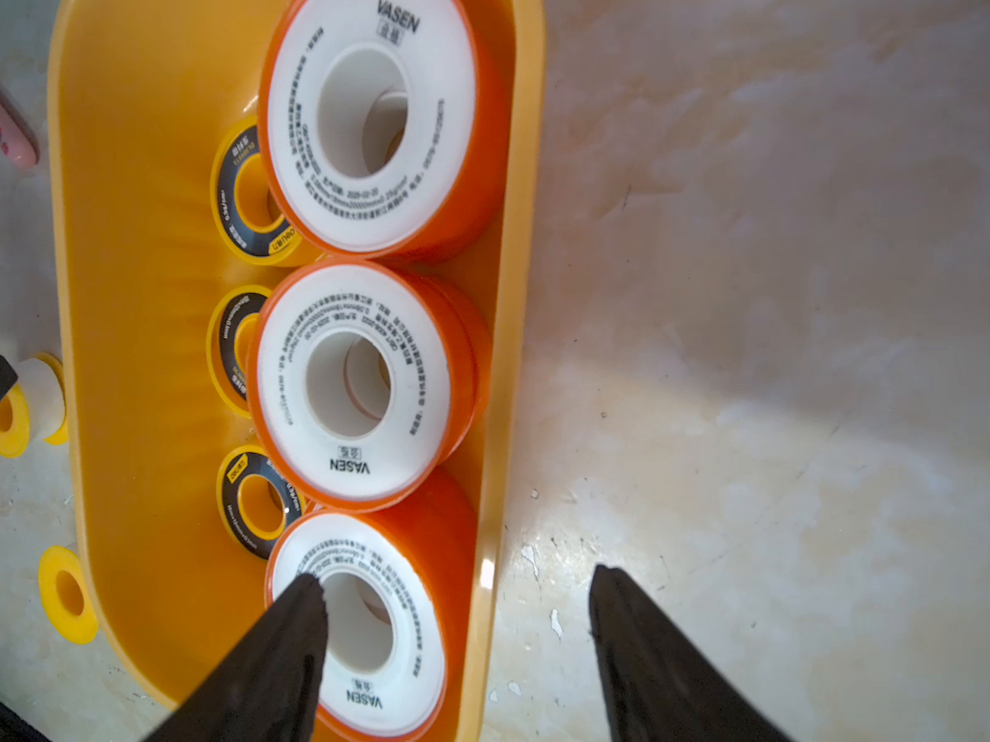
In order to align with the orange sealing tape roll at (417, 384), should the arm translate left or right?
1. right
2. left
2.
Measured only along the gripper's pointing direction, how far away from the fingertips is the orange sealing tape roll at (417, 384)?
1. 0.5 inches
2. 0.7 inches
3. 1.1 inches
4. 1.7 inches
4.
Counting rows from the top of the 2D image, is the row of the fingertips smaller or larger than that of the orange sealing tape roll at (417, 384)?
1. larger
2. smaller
1.
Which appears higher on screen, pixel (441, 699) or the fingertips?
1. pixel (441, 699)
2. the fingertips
2.
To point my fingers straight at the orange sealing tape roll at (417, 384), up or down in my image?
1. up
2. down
1.
